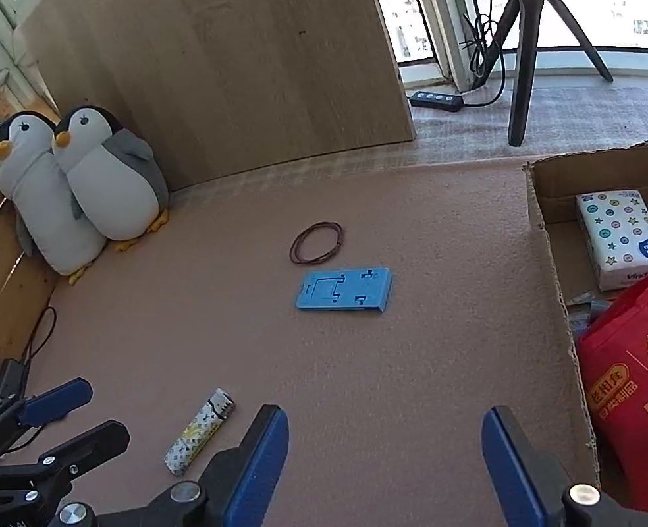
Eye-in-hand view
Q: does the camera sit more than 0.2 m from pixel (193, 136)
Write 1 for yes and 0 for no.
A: 1
